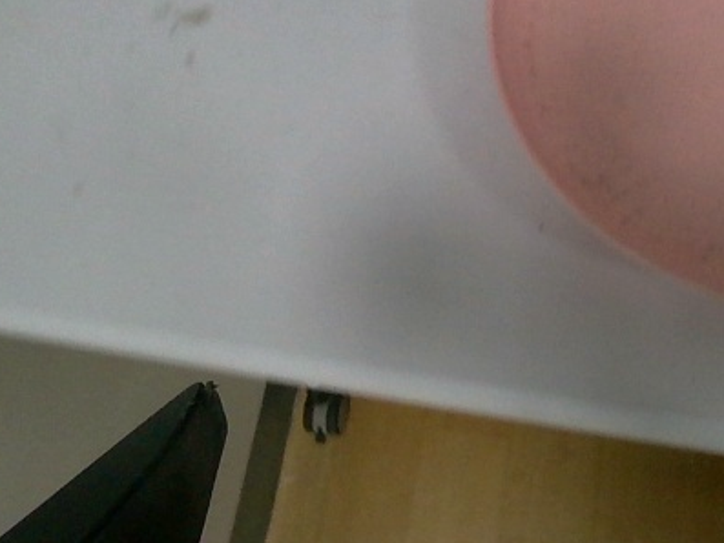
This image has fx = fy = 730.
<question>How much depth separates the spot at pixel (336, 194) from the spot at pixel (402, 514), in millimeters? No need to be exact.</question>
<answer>~666mm</answer>
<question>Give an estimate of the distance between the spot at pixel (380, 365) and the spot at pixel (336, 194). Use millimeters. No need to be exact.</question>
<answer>~69mm</answer>
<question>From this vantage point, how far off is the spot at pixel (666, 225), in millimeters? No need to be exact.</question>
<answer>~244mm</answer>
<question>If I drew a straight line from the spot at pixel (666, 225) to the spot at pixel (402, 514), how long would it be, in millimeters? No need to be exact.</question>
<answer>~779mm</answer>
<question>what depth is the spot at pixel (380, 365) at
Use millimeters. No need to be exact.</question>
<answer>~260mm</answer>
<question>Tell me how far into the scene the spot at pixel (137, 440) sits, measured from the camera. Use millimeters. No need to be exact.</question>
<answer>~89mm</answer>
